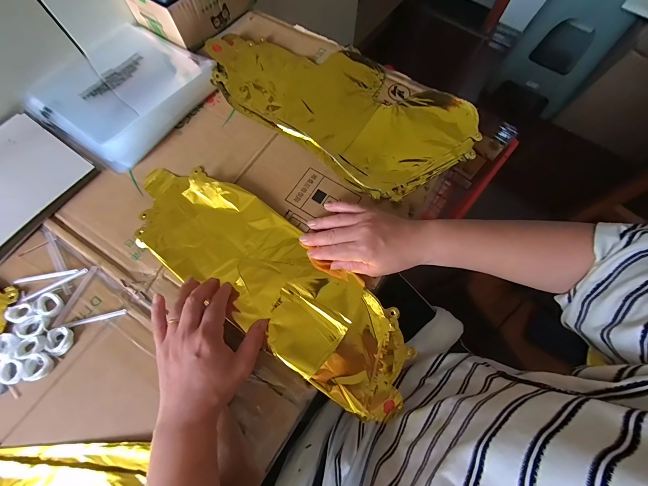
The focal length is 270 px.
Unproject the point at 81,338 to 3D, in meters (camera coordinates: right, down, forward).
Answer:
(-0.293, 0.116, 0.332)

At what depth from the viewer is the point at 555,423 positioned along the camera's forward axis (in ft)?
0.646

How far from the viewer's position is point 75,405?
30.6 centimetres

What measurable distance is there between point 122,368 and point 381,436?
31.8cm

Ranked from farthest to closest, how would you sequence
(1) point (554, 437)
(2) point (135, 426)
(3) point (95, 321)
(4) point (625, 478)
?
1. (3) point (95, 321)
2. (2) point (135, 426)
3. (1) point (554, 437)
4. (4) point (625, 478)

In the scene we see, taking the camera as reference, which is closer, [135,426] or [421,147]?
[135,426]

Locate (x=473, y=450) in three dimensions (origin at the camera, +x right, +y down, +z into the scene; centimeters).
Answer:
(11.8, 16.3, 21.6)

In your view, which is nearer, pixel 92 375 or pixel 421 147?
pixel 92 375

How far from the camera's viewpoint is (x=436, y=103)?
0.455m

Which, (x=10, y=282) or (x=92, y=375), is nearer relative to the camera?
(x=92, y=375)

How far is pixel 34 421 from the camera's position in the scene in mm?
305

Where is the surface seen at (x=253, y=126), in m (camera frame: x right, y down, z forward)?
(-0.112, -0.183, 0.433)

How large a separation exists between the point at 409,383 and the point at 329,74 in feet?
1.644

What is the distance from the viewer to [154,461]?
23.5cm

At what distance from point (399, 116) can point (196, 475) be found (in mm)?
510

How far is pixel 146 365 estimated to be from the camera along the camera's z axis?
0.322 metres

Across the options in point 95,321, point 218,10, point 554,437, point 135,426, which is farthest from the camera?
point 218,10

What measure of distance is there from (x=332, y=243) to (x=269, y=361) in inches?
6.27

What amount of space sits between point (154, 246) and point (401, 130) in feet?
1.304

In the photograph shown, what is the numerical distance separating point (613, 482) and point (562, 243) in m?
0.213

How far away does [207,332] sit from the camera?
279 millimetres

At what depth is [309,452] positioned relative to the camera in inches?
16.75

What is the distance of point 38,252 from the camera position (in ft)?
1.215
